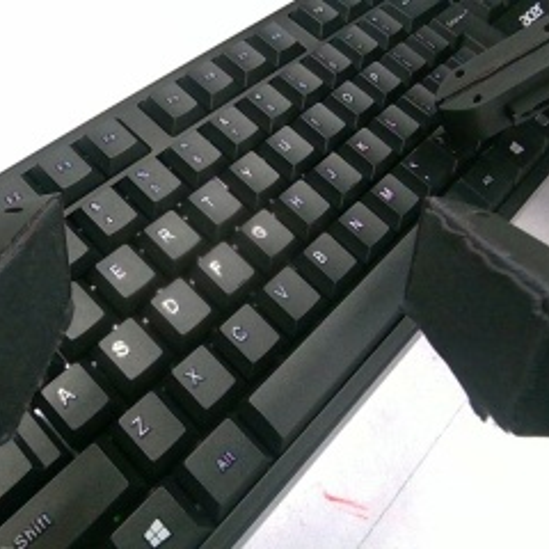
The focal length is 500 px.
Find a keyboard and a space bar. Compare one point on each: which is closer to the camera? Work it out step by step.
Keyboard: pixel (243, 181), depth ≈ 16.7 cm
Space bar: pixel (284, 403), depth ≈ 13.6 cm
Compare the depths: 13.6 < 16.7
Closer: space bar
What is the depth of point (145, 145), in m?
0.17
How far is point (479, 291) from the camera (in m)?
0.08
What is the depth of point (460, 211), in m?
0.09
